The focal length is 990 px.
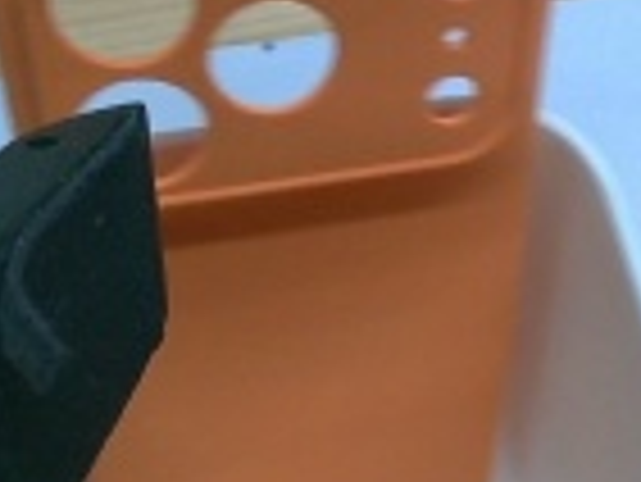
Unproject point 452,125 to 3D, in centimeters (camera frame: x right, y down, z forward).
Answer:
(2.1, -1.8, 15.0)

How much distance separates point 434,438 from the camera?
7.73 inches

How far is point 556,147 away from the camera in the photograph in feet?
0.527

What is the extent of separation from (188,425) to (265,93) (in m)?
0.114

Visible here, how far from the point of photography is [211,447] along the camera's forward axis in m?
0.188

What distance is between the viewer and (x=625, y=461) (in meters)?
0.166

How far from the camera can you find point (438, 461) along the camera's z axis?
0.201 meters

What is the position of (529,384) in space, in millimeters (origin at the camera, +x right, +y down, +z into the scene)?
(44, 29, 203)

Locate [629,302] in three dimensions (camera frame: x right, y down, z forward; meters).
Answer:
(0.049, 0.010, 0.152)

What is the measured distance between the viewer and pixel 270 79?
10.78 inches

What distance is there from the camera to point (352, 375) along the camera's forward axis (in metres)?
0.182

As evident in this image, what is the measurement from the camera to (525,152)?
0.154m

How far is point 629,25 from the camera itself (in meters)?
0.288
